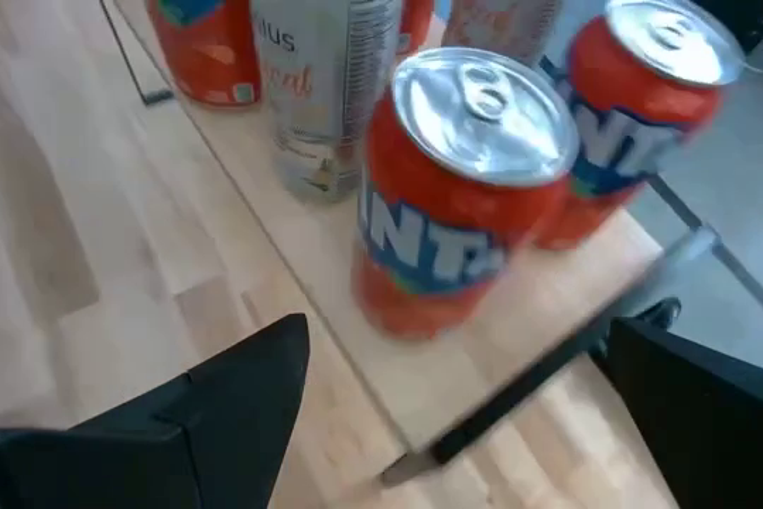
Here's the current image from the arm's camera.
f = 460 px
Input: Along the viewing direction, how far away is the carried can near [472, 136]?
Output: 129mm
Input: Determine the physical width of the carried can near [472, 136].
Output: 57mm
Input: Find the real distance, not the image one, between the silver can near [325, 40] and the carried can near [472, 136].
Output: 71mm
Input: the silver can near [325, 40] or the red Fanta can near [202, 27] nearer to camera
Output: the silver can
